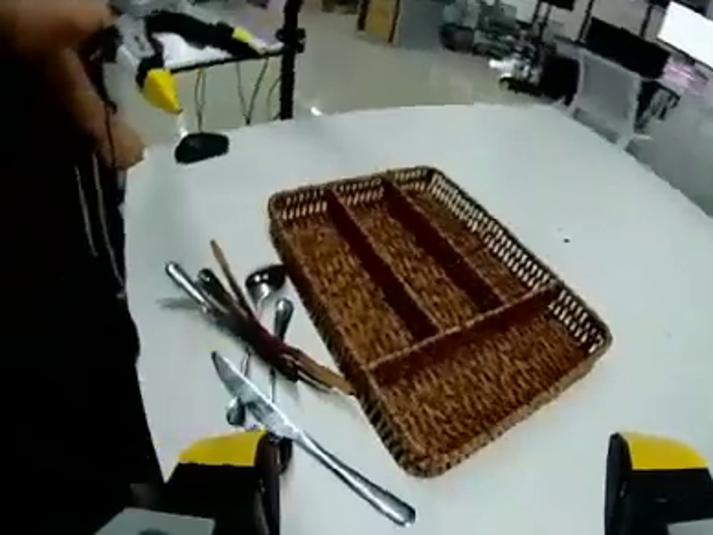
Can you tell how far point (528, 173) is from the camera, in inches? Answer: 26.9 in
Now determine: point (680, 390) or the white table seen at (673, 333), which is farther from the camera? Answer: the white table seen at (673, 333)
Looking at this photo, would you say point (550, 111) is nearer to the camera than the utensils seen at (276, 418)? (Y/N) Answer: N
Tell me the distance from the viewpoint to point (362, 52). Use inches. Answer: 169.8 in
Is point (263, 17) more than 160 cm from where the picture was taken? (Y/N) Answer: N
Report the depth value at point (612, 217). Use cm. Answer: 60.5 cm
